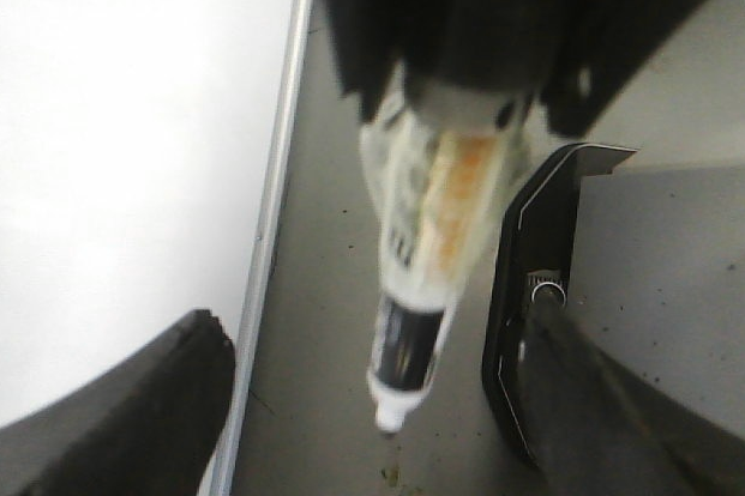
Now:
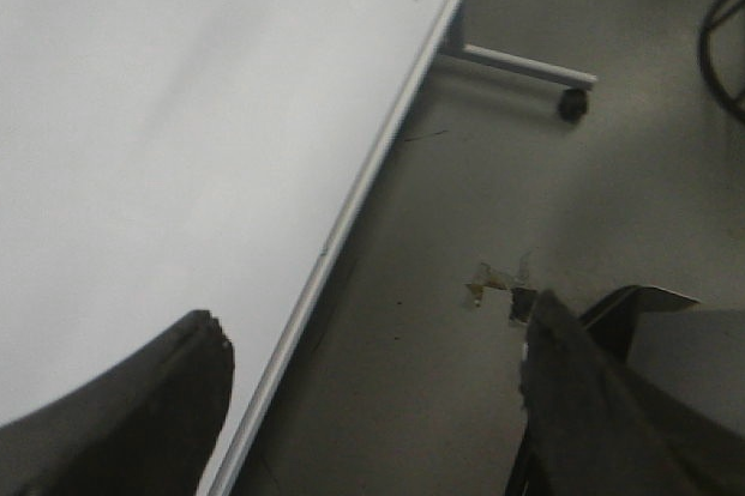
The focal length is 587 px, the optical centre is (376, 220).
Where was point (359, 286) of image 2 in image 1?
[299, 201]
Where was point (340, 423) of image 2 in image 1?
[311, 337]
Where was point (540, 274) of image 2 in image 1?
hidden
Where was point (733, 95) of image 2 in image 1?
out of view
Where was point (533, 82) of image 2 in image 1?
out of view
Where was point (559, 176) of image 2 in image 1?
hidden
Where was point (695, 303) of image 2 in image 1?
[633, 154]
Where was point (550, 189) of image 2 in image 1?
hidden
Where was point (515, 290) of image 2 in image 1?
hidden
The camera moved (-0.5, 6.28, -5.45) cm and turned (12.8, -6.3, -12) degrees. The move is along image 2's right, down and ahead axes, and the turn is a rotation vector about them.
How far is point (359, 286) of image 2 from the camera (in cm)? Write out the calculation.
In image 1: (299, 201)
Lens distortion: small
Without the rotation = (299, 201) rotated by (-12.8, 6.3, 12) degrees = (355, 323)
Disparity in y = 323 - 286 = 37 px
Pixels from centre = 323 - 220 = 103 px
Depth = (focal length * move down - pixels from centre * move ahead) / disparity = (587 * 6.28 - 103 * (-5.45)) / 37 = (3686.36 - (-561.35)) / 37 = 4247.71 / 37 = 114.8 cm
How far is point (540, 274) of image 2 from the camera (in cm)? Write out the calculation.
In image 1: hidden, so can't triangulate
Depth ≈ 111.5 cm
